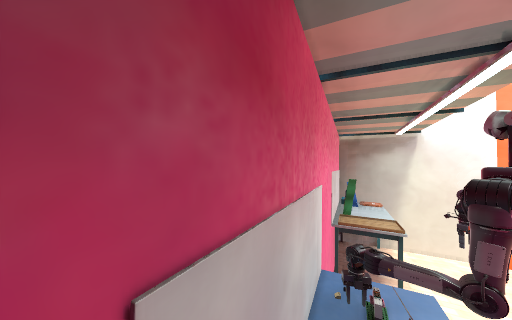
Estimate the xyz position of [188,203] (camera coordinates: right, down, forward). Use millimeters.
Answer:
(-90, 58, 257)

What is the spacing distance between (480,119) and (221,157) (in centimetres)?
459.2

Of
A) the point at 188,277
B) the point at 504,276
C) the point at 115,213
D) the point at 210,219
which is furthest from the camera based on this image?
the point at 504,276

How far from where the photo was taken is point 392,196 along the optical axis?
138.99 inches

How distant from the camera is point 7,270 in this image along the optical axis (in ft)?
0.397

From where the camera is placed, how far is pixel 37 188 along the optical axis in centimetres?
13.2

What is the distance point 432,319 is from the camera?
96.7 centimetres

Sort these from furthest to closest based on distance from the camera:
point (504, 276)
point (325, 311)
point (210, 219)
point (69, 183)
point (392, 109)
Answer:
point (392, 109) → point (325, 311) → point (504, 276) → point (210, 219) → point (69, 183)

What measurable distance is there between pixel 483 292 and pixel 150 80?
37.51 inches

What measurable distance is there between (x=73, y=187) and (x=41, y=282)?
66 millimetres

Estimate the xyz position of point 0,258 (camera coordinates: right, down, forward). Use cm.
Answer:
(-15.7, 6.1, 11.9)

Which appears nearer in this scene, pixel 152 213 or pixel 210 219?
pixel 152 213

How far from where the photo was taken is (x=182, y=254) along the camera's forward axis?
0.248 meters

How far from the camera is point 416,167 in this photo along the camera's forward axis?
11.134ft

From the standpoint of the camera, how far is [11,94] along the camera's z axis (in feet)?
0.401

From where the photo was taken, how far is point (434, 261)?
3.080 m

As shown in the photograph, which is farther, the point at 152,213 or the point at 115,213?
the point at 152,213

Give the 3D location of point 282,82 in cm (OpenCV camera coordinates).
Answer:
(8.4, -24.7, 61.3)

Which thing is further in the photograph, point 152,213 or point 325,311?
point 325,311

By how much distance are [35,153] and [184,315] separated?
0.763ft

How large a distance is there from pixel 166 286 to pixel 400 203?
14.060ft

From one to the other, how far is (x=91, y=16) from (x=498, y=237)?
0.965 metres

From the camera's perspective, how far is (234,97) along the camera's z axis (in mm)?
358
